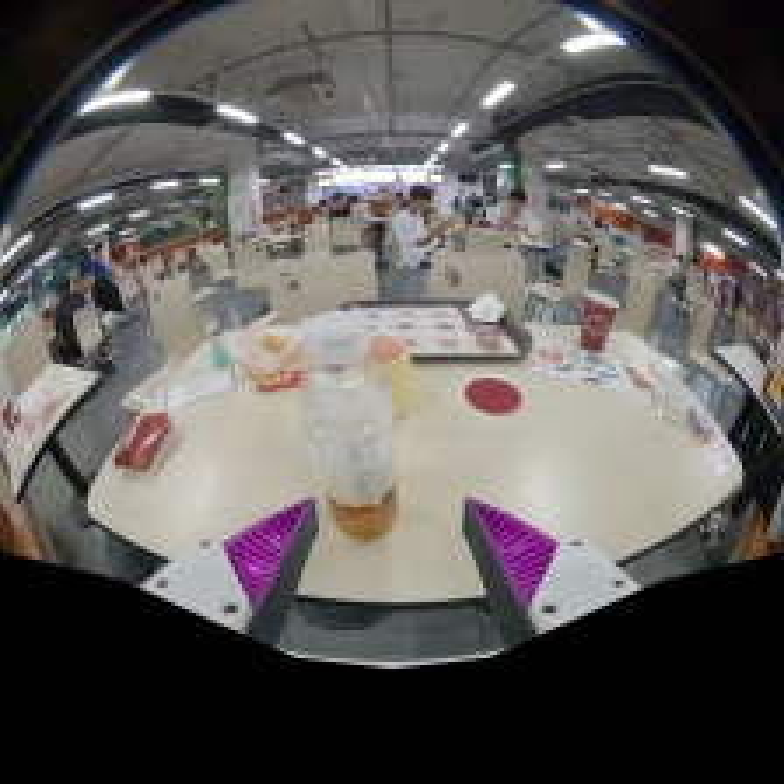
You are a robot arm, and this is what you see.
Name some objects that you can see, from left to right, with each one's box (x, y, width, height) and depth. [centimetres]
- red food box: [116, 413, 56, 59], 33.2 cm
- beige chair: [122, 276, 84, 137], 109.8 cm
- food wrapper: [234, 312, 67, 66], 53.6 cm
- beige chair: [234, 242, 36, 62], 199.0 cm
- red food box: [256, 371, 45, 21], 50.0 cm
- beige chair: [270, 252, 108, 74], 89.9 cm
- clear plastic bottle: [301, 312, 98, 227], 18.7 cm
- beige chair: [301, 224, 31, 35], 343.1 cm
- beige chair: [329, 217, 35, 31], 359.5 cm
- yellow cup: [371, 336, 42, 84], 43.1 cm
- beige chair: [427, 252, 98, 66], 88.8 cm
- dark red coaster: [466, 378, 56, 35], 45.9 cm
- beige chair: [466, 228, 48, 28], 175.3 cm
- crumpled white napkin: [469, 290, 39, 32], 69.2 cm
- beige chair: [528, 238, 64, 77], 179.6 cm
- red paper cup: [581, 290, 39, 64], 52.0 cm
- beige chair: [620, 266, 38, 74], 115.8 cm

